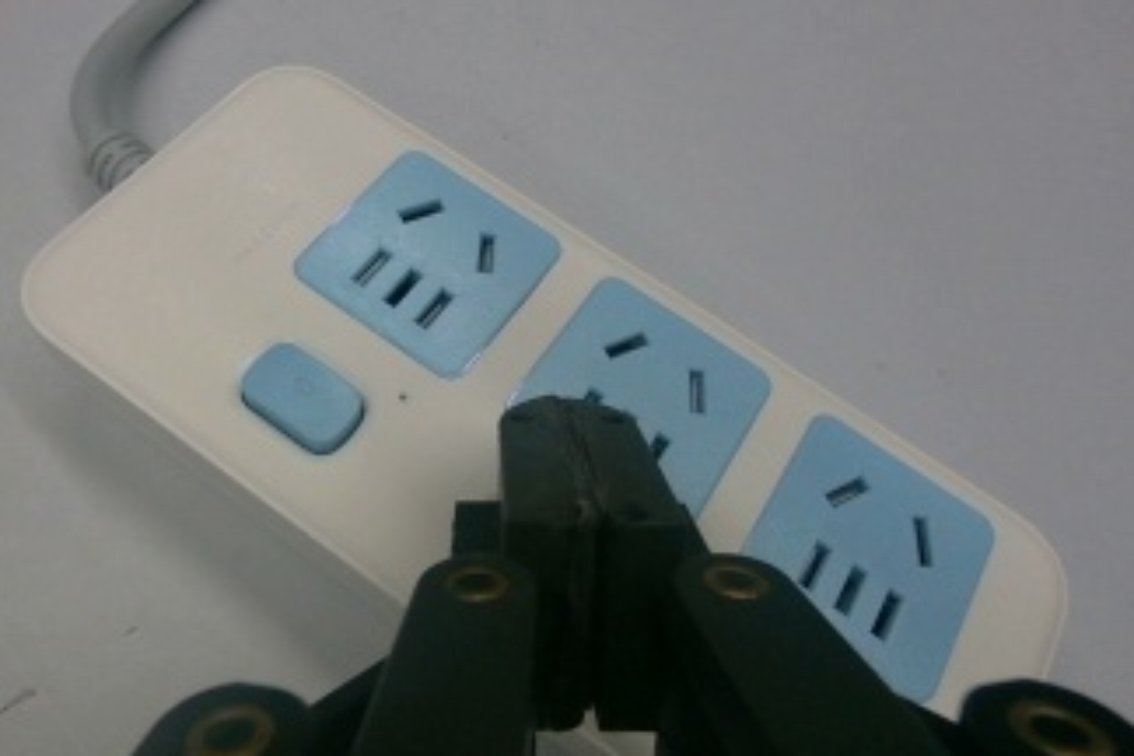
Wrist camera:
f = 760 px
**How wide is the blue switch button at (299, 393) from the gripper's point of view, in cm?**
1.2 cm

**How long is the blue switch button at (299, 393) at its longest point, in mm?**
19 mm

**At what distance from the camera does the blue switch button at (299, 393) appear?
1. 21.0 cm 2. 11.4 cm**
2

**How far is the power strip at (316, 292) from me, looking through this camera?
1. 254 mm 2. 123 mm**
2

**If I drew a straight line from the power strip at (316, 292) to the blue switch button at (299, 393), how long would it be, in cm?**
1.9 cm

